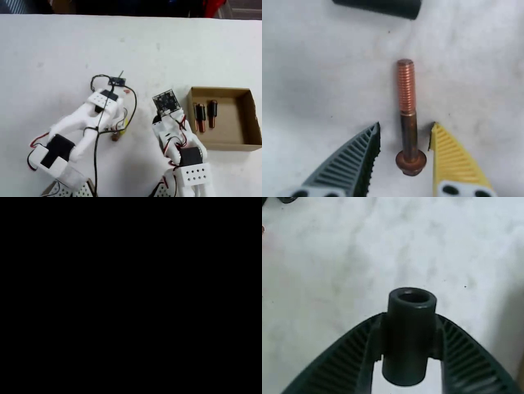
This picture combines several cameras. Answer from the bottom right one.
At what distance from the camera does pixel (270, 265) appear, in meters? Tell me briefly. Along the camera's viewing axis, pixel (270, 265) is 0.192 meters out.
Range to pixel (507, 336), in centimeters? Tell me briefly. In camera coordinates, pixel (507, 336) has a depth of 19.5 centimeters.
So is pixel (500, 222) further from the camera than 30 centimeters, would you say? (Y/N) N
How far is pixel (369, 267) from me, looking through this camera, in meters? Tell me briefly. The distance between the lens and pixel (369, 267) is 0.198 meters.
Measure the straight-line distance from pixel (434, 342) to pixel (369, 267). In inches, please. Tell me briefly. Taking depth into account, pixel (434, 342) and pixel (369, 267) are 3.5 inches apart.
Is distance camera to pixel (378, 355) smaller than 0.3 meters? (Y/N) Y
